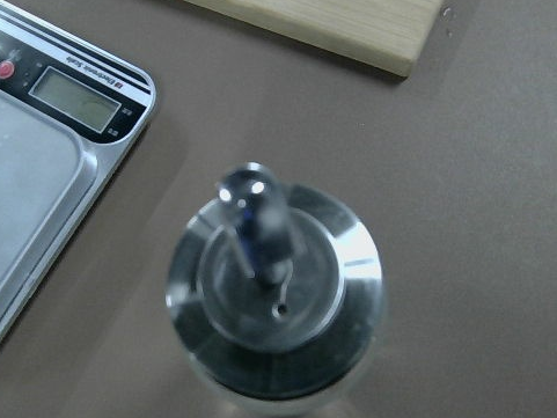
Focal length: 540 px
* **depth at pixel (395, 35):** 30.8 centimeters
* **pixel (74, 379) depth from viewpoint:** 27.8 centimeters
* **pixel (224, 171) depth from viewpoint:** 30.8 centimeters
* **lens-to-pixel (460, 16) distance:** 32.8 centimeters
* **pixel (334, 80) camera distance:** 32.1 centimeters
